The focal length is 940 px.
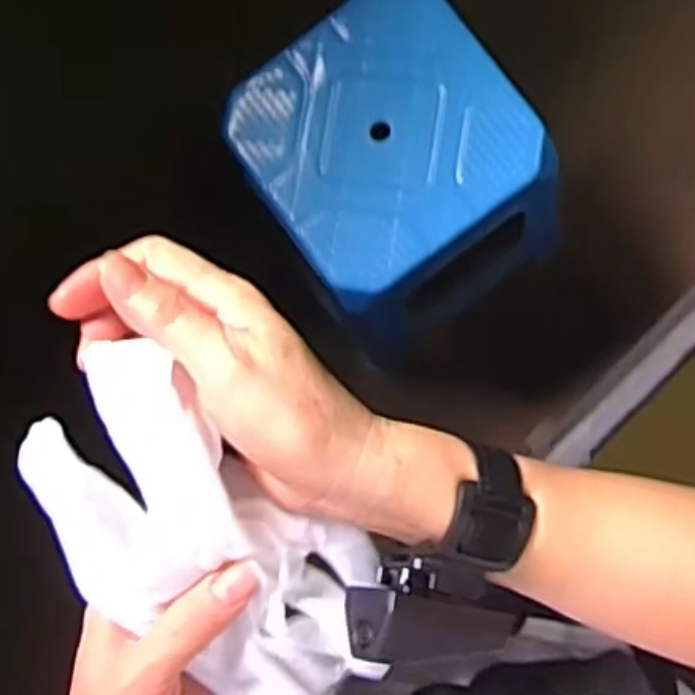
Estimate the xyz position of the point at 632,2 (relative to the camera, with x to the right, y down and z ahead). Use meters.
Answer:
(0.397, -0.481, 1.303)

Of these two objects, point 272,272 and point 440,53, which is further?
point 272,272

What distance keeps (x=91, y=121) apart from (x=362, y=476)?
137.3 cm

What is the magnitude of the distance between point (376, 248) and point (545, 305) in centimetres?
43.4

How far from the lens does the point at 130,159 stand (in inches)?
62.04

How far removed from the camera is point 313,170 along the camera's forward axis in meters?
0.994

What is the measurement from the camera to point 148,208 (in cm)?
159.0

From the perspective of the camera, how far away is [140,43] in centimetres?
149.7

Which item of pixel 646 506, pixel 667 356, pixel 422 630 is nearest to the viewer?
pixel 646 506

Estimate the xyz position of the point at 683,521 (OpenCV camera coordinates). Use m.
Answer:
(0.141, 0.073, 0.395)

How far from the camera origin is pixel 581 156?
1274mm

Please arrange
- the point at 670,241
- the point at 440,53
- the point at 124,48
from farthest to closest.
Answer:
the point at 124,48
the point at 670,241
the point at 440,53

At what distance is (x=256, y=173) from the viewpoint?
39.42 inches

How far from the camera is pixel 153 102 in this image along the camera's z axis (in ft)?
5.037

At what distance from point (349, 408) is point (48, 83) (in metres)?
1.360

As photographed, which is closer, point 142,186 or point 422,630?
point 422,630

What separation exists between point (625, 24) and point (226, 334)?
1129 millimetres

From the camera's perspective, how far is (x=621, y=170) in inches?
49.51

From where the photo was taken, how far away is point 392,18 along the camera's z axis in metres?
1.004

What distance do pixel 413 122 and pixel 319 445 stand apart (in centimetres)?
68.7

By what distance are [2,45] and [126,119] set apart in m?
0.220

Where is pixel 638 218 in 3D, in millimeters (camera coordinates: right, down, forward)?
(392, -174, 1261)

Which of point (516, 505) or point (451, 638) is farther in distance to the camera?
point (451, 638)
